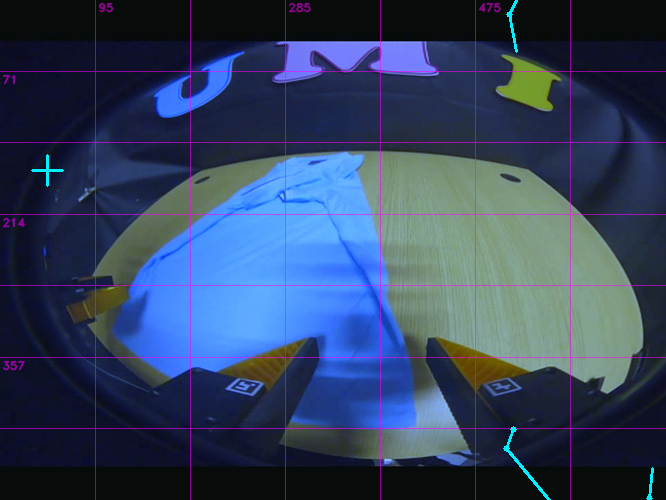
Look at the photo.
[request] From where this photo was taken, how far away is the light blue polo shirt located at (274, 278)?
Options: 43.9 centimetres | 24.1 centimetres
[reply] 24.1 centimetres
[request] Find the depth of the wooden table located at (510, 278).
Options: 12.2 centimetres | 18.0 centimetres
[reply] 18.0 centimetres
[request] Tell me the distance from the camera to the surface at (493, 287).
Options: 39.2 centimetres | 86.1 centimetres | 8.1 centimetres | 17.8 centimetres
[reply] 17.8 centimetres
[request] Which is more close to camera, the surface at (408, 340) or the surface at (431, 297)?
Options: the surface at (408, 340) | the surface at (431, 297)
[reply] the surface at (408, 340)
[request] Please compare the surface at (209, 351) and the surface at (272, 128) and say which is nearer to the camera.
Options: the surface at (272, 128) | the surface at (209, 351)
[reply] the surface at (209, 351)
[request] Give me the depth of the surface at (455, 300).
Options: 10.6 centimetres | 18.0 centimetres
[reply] 18.0 centimetres
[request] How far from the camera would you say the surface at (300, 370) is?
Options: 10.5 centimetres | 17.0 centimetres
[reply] 10.5 centimetres
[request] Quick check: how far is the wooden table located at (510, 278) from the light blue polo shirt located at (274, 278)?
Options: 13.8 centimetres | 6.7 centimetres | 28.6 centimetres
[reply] 28.6 centimetres
